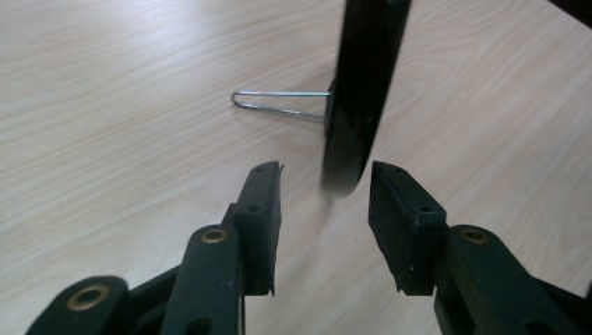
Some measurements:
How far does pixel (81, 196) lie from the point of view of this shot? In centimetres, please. 17.1 cm
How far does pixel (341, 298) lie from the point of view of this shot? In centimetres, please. 17.1 cm
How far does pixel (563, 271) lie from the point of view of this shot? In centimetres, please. 20.7 cm
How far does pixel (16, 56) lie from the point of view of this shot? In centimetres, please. 20.6 cm
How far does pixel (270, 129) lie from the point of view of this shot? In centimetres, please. 21.8 cm
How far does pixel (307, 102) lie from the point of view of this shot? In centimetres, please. 23.6 cm
